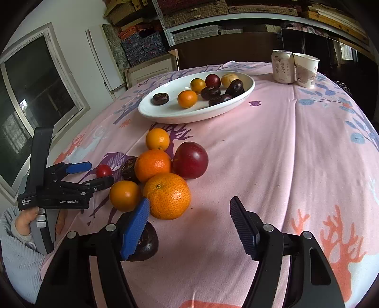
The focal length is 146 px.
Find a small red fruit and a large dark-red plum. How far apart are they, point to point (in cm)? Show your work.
Small red fruit: at (103, 170), depth ≈ 19.6 cm
Large dark-red plum: at (190, 159), depth ≈ 14.3 cm
Difference across the image ≈ 13.5 cm
Depth difference = 19.6 - 14.3 = 5.3 cm
Distance = √(difference across the image² + depth difference²) = √(13.5² + 5.3²) = 14.5 cm
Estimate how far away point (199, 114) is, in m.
0.200
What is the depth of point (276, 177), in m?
0.136
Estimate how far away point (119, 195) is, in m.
0.143
